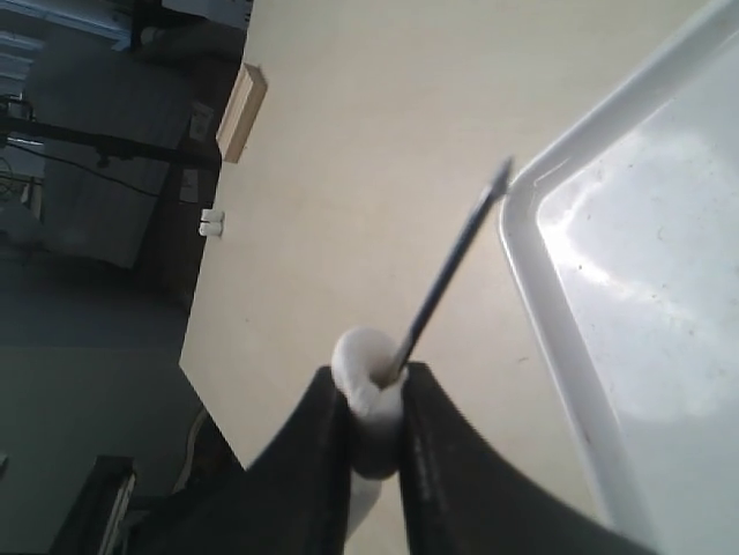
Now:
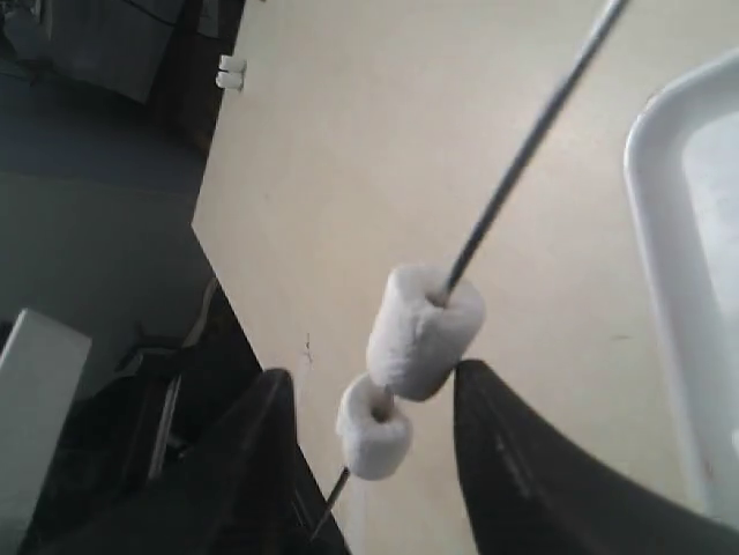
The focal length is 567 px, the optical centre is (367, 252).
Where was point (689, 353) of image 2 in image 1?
[564, 353]
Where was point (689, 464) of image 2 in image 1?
[579, 437]
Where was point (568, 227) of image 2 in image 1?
[476, 285]
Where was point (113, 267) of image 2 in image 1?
[102, 430]
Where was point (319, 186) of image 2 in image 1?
[292, 300]
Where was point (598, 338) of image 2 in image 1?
[509, 363]
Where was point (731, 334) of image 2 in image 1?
[587, 333]
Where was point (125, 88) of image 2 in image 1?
[112, 257]
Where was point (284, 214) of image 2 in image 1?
[265, 331]
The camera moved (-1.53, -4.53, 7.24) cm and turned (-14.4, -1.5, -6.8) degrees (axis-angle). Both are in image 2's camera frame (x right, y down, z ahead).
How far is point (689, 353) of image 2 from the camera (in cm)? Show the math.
Same point in image 1: (564, 353)
Lens distortion: small
Corrected for the turn = (564, 353) rotated by (14.4, 1.5, 6.8) degrees = (572, 233)
Shift in y = 233 - 353 = -120 px
Pixels from centre = 233 - 252 = -19 px
Depth = (focal length * move down - pixels from centre * move ahead) / shift = (567 * (-4.53) - (-19) * 7.24) / (-120) = (-2568.51 - (-137.56)) / (-120) = -2430.95 / (-120) = 20.3 cm
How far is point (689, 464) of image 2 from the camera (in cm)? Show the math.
Same point in image 1: (579, 437)
Lens distortion: small
Corrected for the turn = (579, 437) rotated by (14.4, 1.5, 6.8) degrees = (570, 313)
Shift in y = 313 - 464 = -151 px
Pixels from centre = 313 - 252 = 61 px
Depth = (focal length * move down - pixels from centre * move ahead) / shift = (567 * (-4.53) - 61 * 7.24) / (-151) = (-2568.51 - 441.64) / (-151) = -3010.15 / (-151) = 19.9 cm
